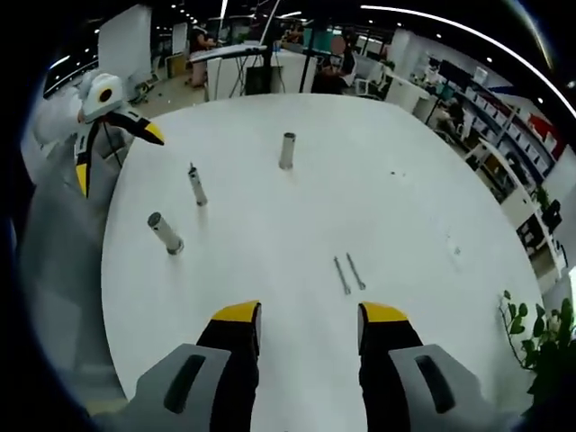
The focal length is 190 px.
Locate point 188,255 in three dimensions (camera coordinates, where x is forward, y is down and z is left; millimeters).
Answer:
(214, 44, 143)

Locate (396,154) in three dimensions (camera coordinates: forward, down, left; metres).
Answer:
(0.440, -0.176, -0.255)

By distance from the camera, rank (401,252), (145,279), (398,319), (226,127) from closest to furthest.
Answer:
(398,319) < (145,279) < (401,252) < (226,127)

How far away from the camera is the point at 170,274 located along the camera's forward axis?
194 millimetres

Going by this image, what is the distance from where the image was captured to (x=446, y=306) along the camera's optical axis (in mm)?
217

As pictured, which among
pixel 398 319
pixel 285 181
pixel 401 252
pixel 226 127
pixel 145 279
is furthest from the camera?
pixel 226 127

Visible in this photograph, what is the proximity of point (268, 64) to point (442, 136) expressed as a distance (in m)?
3.93

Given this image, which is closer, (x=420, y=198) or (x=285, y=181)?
(x=285, y=181)

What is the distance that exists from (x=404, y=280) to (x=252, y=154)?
33.9 cm

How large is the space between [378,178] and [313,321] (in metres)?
0.30

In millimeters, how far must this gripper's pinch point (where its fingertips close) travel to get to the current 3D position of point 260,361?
104

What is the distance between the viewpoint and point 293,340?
0.18 metres

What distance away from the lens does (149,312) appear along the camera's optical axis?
0.16m

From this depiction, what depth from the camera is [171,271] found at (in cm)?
19.7

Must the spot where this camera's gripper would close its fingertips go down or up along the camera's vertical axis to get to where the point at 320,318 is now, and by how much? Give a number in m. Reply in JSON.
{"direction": "down", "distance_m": 0.049}

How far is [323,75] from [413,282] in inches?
95.87

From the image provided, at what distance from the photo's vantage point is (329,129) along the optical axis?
45.2 centimetres

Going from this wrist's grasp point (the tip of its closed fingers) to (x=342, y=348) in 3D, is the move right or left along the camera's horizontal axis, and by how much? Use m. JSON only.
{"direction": "right", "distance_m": 0.044}

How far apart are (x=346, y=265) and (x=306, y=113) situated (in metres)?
0.45

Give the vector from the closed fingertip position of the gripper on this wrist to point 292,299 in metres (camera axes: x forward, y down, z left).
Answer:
(0.081, 0.028, 0.013)

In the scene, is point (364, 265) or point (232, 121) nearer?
point (364, 265)

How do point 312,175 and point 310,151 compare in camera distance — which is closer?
point 312,175

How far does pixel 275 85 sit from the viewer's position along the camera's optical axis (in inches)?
65.58

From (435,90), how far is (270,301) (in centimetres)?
430.1

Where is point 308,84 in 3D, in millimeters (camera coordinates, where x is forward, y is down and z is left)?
(1756, -1534, -94)

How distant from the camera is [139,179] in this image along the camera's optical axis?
271mm

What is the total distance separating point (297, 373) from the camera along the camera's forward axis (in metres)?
0.16
